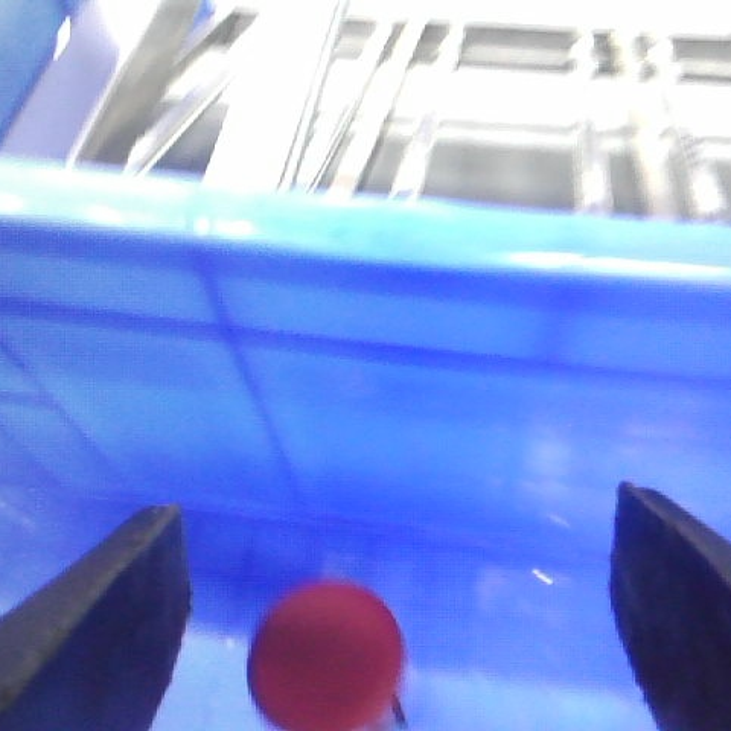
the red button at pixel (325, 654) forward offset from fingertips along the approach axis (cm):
5.2
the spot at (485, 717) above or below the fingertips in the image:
below
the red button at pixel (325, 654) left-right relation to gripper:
left
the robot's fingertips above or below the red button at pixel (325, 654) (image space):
above
